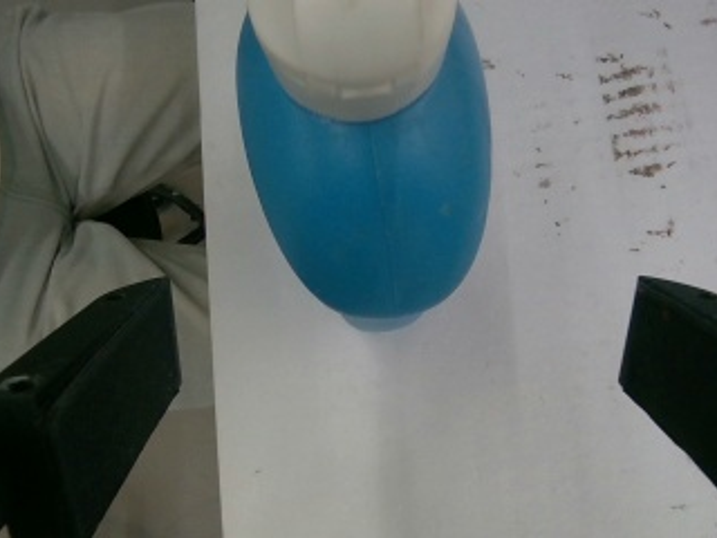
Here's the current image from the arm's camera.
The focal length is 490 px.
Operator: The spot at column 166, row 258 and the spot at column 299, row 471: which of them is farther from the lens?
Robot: the spot at column 166, row 258
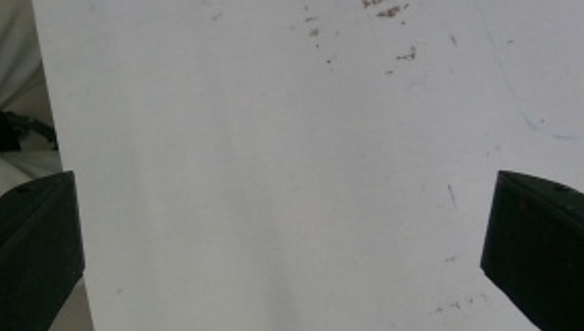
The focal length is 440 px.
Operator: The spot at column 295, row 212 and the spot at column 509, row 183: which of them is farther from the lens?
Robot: the spot at column 295, row 212
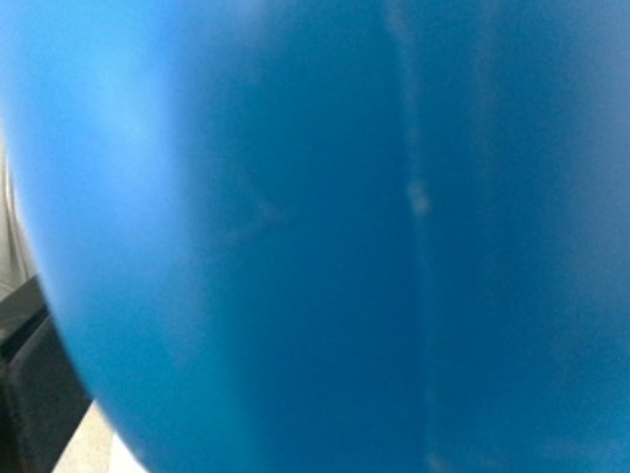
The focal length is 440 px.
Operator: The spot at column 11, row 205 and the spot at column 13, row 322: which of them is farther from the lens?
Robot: the spot at column 11, row 205
